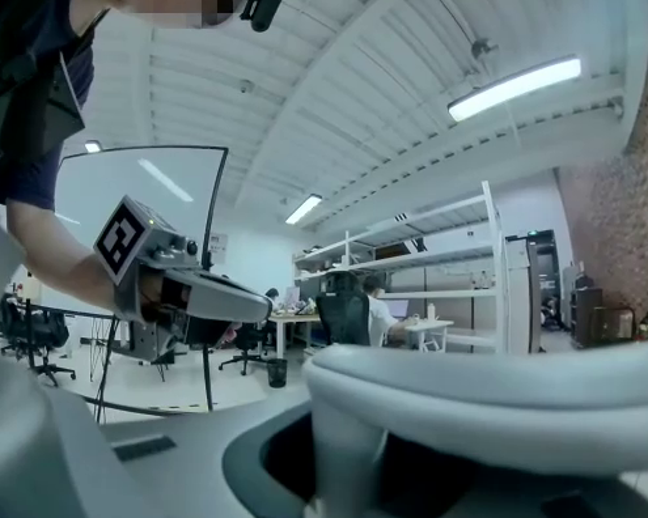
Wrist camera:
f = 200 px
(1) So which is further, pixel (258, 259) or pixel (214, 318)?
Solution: Pixel (258, 259).
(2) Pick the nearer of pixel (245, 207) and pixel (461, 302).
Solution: Pixel (461, 302).
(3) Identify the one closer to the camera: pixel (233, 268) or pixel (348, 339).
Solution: Pixel (348, 339).
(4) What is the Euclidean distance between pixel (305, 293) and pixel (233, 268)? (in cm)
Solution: 152 cm.
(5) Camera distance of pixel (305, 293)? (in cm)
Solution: 323 cm.
